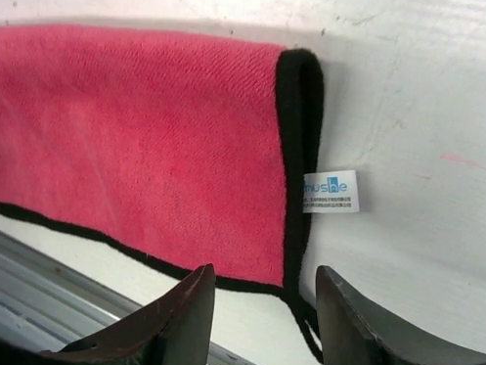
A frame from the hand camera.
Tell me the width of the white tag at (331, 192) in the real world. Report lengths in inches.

About 1 inch, judging by the image.

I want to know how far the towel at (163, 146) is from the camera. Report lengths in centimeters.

The towel at (163, 146) sits about 22 centimeters away.

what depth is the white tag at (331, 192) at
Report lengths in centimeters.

The white tag at (331, 192) sits about 19 centimeters away.

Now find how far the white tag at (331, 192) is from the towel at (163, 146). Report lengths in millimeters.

Best guess: 101 millimeters.

